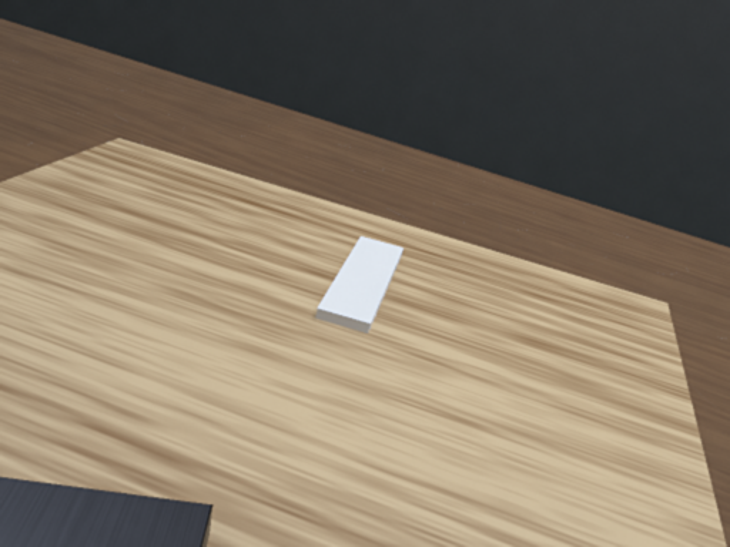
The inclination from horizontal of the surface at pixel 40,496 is 0 deg.
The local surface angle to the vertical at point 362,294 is 90 deg.
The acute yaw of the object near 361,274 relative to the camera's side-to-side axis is 77 deg.
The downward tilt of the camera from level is 28 deg.
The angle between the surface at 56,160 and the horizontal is 1 deg.
